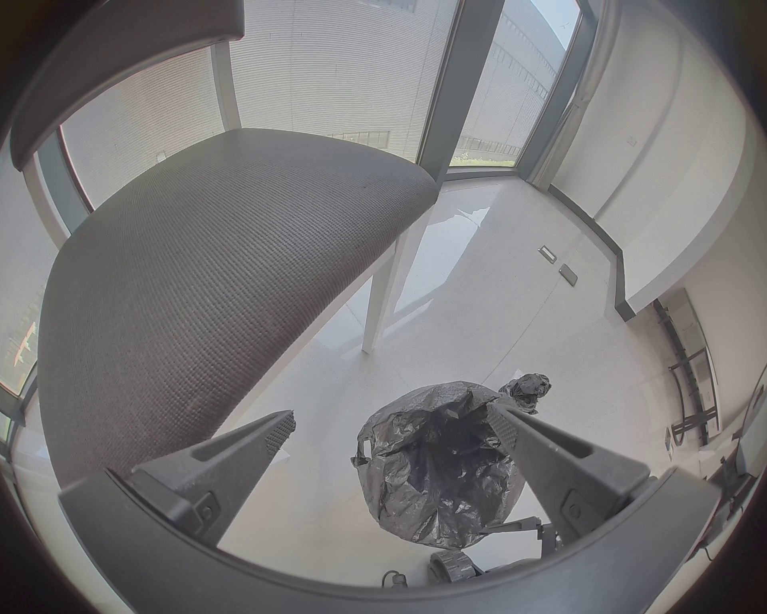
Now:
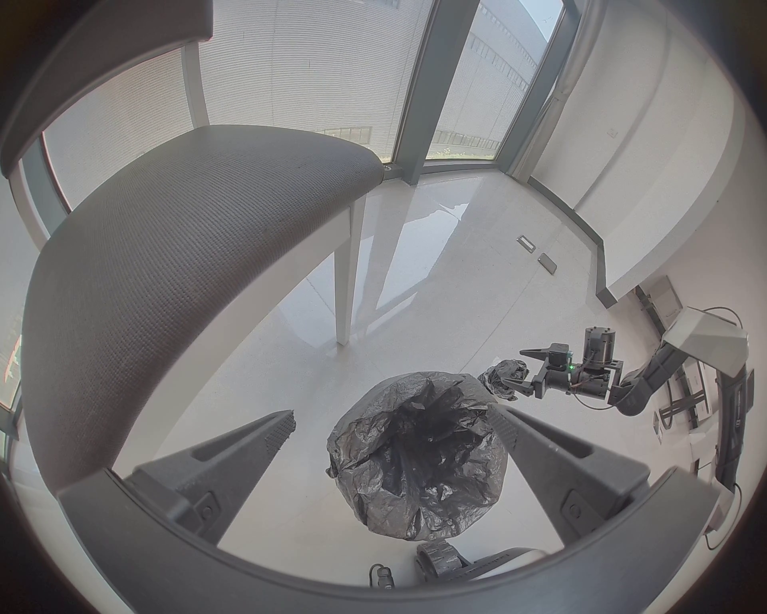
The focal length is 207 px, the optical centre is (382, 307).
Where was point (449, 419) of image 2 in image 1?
[477, 435]
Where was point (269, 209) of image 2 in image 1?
[345, 234]
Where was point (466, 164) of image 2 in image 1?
[487, 170]
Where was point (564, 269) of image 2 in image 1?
[584, 280]
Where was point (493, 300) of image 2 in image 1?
[515, 311]
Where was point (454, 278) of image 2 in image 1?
[476, 287]
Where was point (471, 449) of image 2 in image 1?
[493, 465]
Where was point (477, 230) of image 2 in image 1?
[499, 239]
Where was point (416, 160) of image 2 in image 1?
[440, 166]
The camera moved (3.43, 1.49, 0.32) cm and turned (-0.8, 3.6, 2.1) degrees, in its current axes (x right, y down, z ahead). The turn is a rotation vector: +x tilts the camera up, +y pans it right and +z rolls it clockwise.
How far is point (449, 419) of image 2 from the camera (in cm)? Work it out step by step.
Match in image 1: (477, 435)
Lens distortion: too large to triangulate
Depth by eye: about 30.3 cm
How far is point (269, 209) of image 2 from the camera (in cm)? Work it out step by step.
Match in image 1: (345, 234)
Lens distortion: too large to triangulate
Depth by eye: about 9.8 cm
